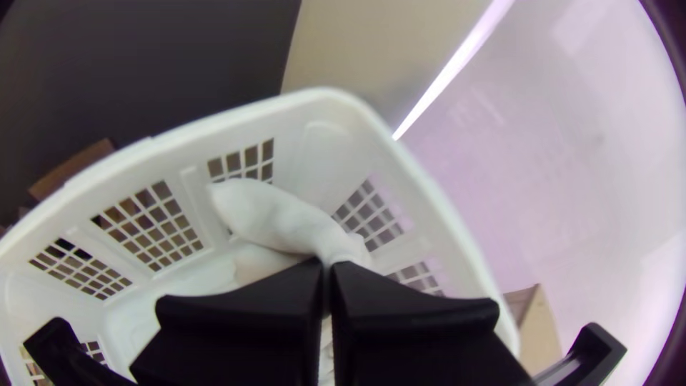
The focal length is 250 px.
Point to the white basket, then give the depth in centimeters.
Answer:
[322,99], 26.9 centimeters

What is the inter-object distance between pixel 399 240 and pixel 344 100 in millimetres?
180

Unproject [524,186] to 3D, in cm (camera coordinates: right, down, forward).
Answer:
(37.0, -2.1, 34.9)

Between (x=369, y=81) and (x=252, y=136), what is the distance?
45.3cm

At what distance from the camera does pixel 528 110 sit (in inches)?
11.58

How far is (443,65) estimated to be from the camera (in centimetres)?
40.2

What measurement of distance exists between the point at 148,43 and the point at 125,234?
57.2 cm

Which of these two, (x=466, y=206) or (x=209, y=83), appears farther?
(x=209, y=83)

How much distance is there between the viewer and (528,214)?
0.36m

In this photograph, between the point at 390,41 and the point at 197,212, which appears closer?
the point at 197,212

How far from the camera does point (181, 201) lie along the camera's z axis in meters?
0.25

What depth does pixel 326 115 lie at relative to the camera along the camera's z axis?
11.12 inches

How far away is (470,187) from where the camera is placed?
45.5 centimetres

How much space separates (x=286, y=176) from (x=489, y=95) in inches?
15.13

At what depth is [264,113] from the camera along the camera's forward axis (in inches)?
9.26

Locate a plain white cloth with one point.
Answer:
(286, 221)

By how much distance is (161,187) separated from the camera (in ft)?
0.70

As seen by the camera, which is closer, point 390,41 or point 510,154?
point 510,154

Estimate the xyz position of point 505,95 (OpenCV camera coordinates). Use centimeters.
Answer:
(31.6, -18.0, 32.1)
